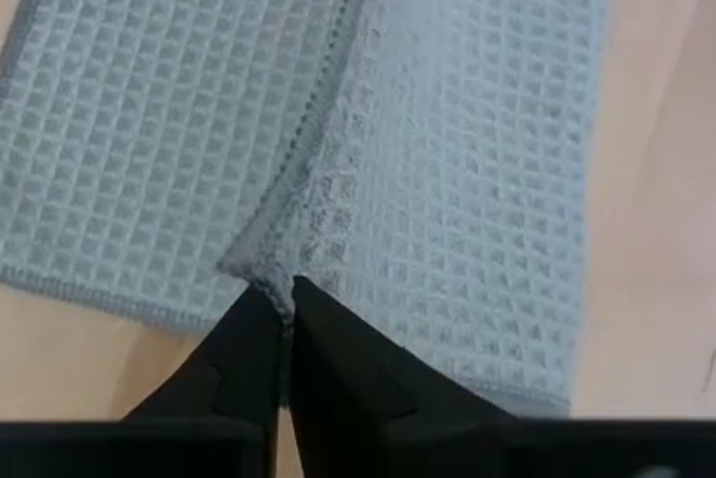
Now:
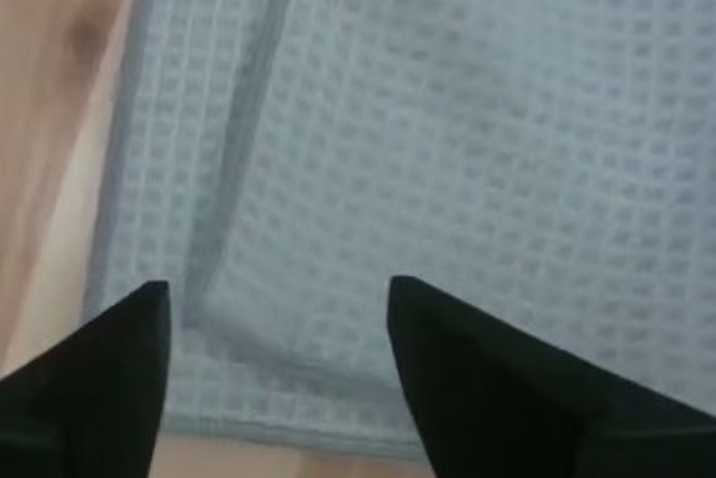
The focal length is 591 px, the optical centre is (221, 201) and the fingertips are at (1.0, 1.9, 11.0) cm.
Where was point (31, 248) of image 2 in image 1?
out of view
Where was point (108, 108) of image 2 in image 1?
out of view
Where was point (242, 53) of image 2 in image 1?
out of view
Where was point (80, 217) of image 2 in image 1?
out of view
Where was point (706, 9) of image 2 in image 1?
[539, 12]
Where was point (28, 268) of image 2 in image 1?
out of view
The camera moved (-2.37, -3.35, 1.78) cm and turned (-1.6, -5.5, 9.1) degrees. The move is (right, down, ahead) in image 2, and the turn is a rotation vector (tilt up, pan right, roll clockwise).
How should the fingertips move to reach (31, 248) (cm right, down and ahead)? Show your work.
Same point in image 1: out of view, so can't triangulate
Depth ≈ 17.3 cm
Right of the camera = (x - centre x) × depth / focal length = (31 - 221) × 17.3 / 591 = -5.6 cm
Down from the camera = (y - centre y) × depth / focal length = (248 - 201) × 17.3 / 591 = 1.4 cm
From the fingertips = (right, down, depth) - fingertips = (-5.6, 1.4, 17.3) - (1.0, 1.9, 11.0) = (-6.6, -0.5, 6.3) cm
Is that point where the fingertips would close? no
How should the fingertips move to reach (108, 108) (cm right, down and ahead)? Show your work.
Same point in image 1: out of view, so can't triangulate
Depth ≈ 17.6 cm
Right of the camera = (x - centre x) × depth / focal length = (108 - 221) × 17.6 / 591 = -3.4 cm
Down from the camera = (y - centre y) × depth / focal length = (108 - 201) × 17.6 / 591 = -2.8 cm
From the fingertips = (right, down, depth) - fingertips = (-3.4, -2.8, 17.6) - (1.0, 1.9, 11.0) = (-4.4, -4.7, 6.6) cm
Is that point where the fingertips would close? no
